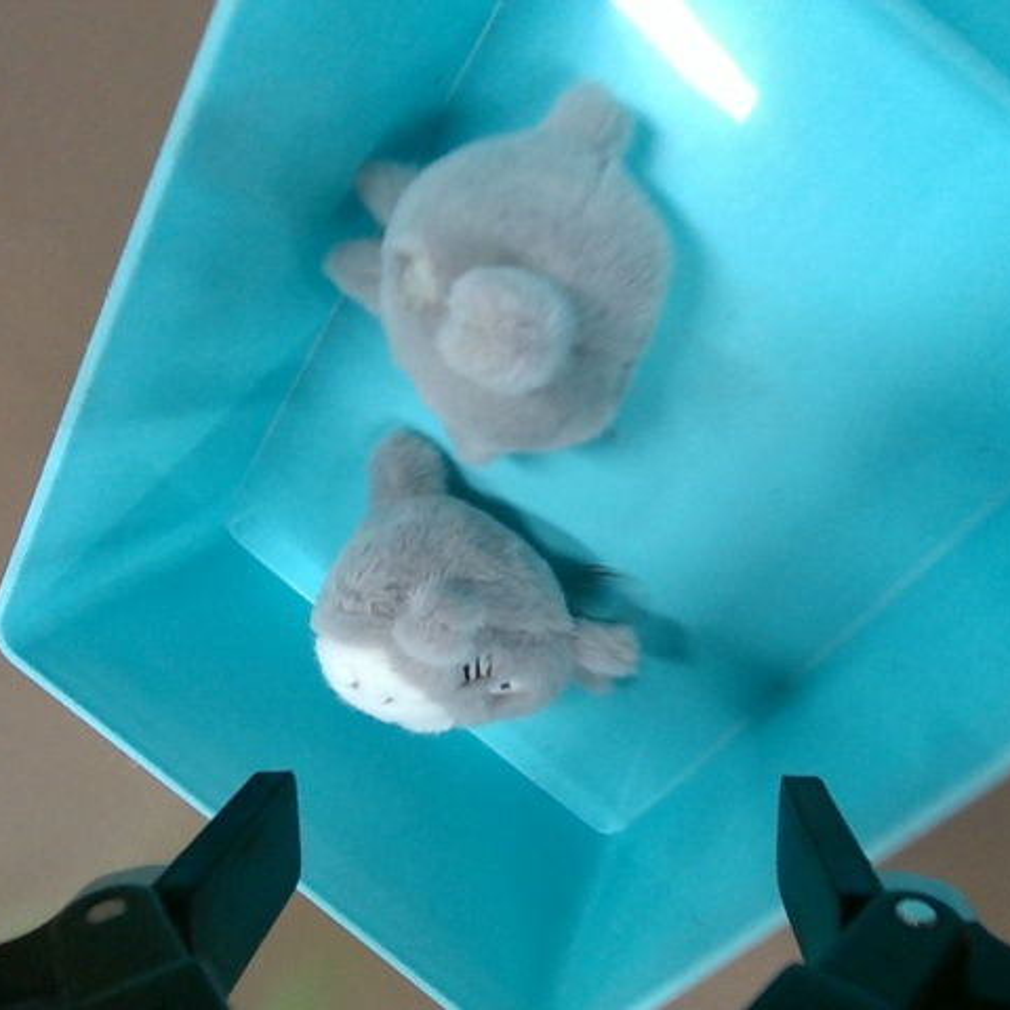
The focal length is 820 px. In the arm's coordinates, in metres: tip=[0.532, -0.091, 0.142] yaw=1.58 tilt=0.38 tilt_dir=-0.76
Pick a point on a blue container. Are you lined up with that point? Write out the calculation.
Blue container: at (916, 493)
Spot straight below the gripper: (667, 546)
Offset right in the picture ≈ 0.082 m
Offset up in the picture ≈ 0.027 m
Picture right, in the arm's axes = (cos(yaw), sin(yaw)) = (cos(1.58), sin(1.58)) = (-0.009, 1.000)
Picture up, in the arm's axes = (-sin(yaw), cos(yaw)) = (-1.000, -0.009)
Move = offset right × picture right + offset up × picture up = 0.082 × (-0.009, 1.000) + 0.027 × (-1.000, -0.009) = (-0.028, 0.082) m
New position = tip + move = (0.532, -0.091) + (-0.028, 0.082) = (0.504, -0.009) m
Distance to move = √((-0.028)² + 0.082²) = 0.087 m
Lined up (within 0.02 m)? 0.087 ≥ 0.02, so no
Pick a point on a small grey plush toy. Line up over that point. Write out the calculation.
Small grey plush toy: at (514, 278)
Spot straight below the gripper: (667, 546)
Offset right in the picture ≈ -0.023 m
Offset up in the picture ≈ 0.101 m
Picture right, in the arm's axes = (cos(yaw), sin(yaw)) = (cos(1.58), sin(1.58)) = (-0.009, 1.000)
Picture up, in the arm's axes = (-sin(yaw), cos(yaw)) = (-1.000, -0.009)
Move = offset right × picture right + offset up × picture up = -0.023 × (-0.009, 1.000) + 0.101 × (-1.000, -0.009) = (-0.101, -0.024) m
New position = tip + move = (0.532, -0.091) + (-0.101, -0.024) = (0.431, -0.115) m
Distance to move = √((-0.101)² + (-0.024)²) = 0.104 m
Lined up before the move (within 0.02 m)? 0.104 ≥ 0.02, so no
